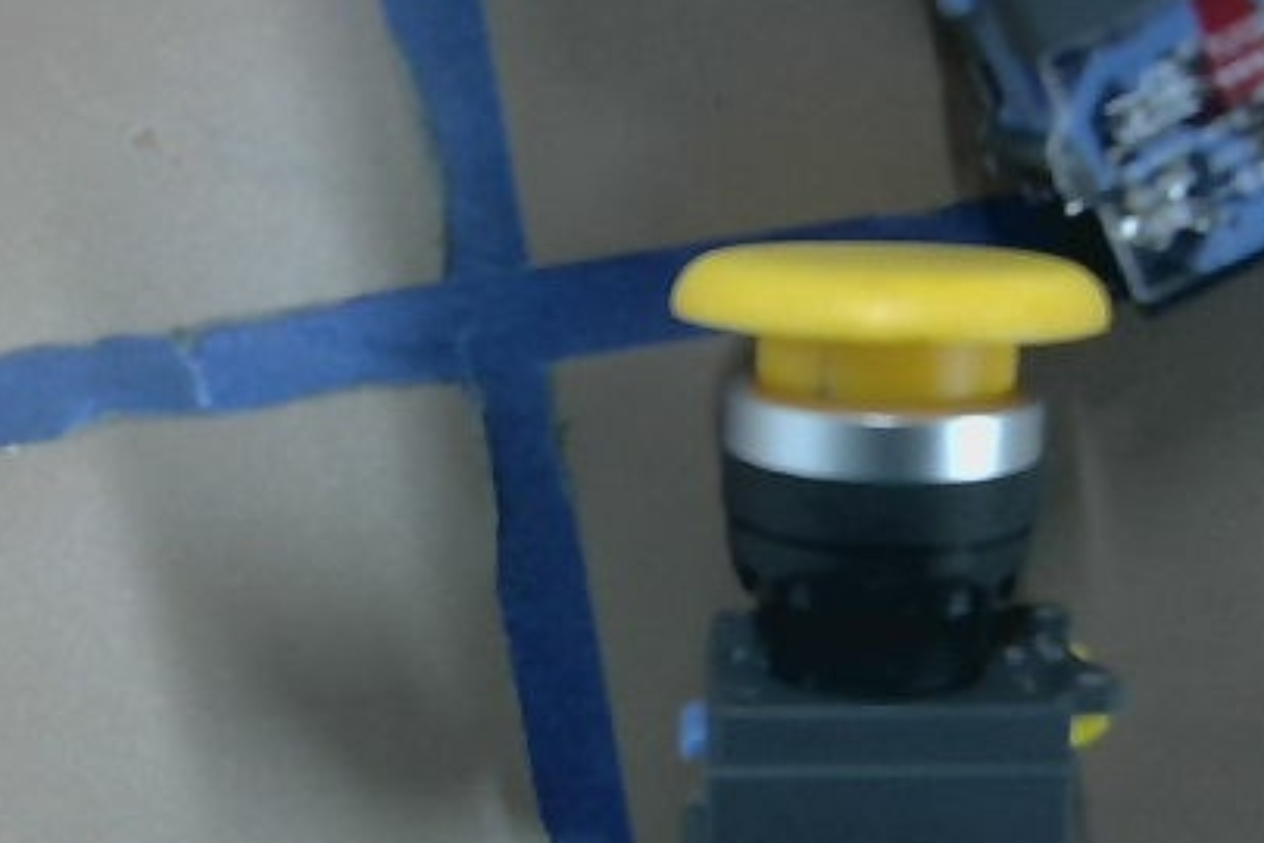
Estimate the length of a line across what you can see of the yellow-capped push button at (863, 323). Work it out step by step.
Real size: about 3.7 cm
Endpoints: (677, 317), (1099, 331)
Apparent size = sqrt((1099 - 677)^2 + (331 - 317)^2) = 422 px
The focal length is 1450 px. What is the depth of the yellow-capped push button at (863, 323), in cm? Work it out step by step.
Depth = focal length * real size / apparent size = 1450 * 3.7 / 422 = 12.7 cm
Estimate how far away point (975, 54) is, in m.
0.144
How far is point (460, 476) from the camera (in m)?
0.158
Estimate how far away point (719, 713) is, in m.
0.124
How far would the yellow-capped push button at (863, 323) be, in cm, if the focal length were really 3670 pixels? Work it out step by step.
Depth = focal length * real size / apparent size = 3670 * 3.7 / 422 = 32.2 cm
